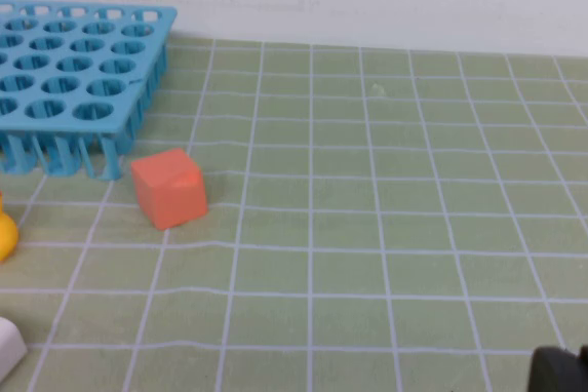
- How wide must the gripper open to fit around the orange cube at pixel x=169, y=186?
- Approx. 1.8 in.
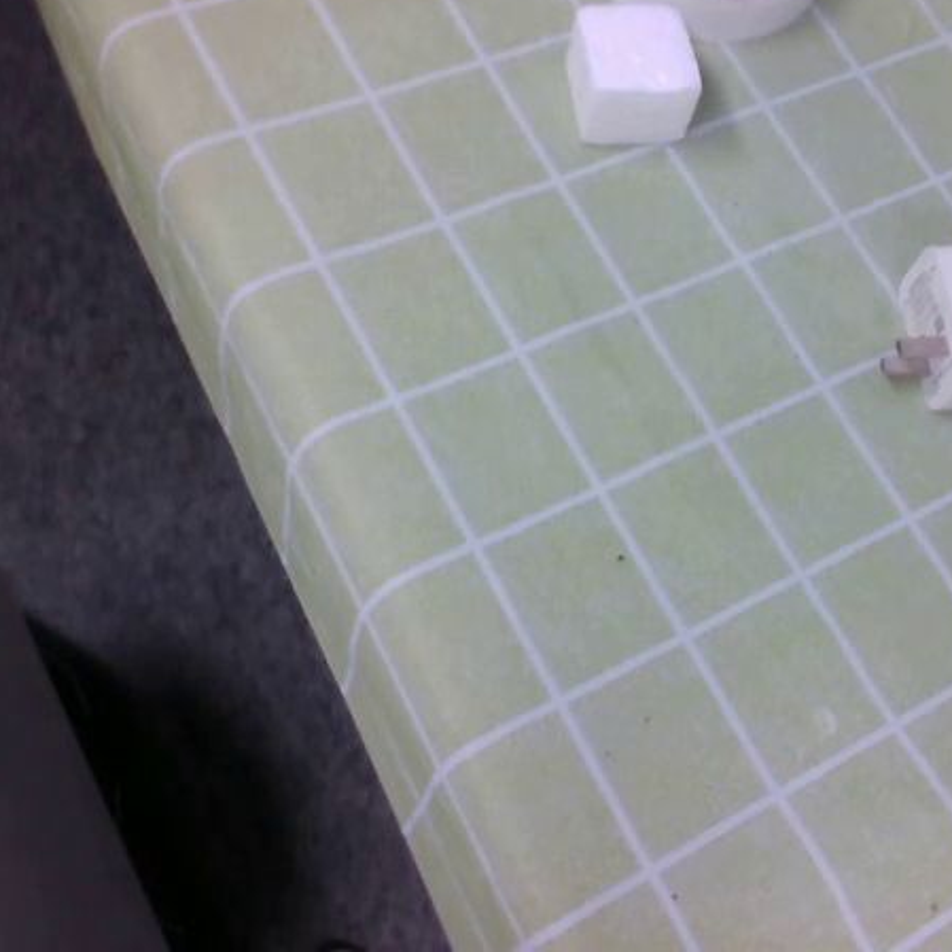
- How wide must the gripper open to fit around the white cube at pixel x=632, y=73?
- Approx. 1.5 in.
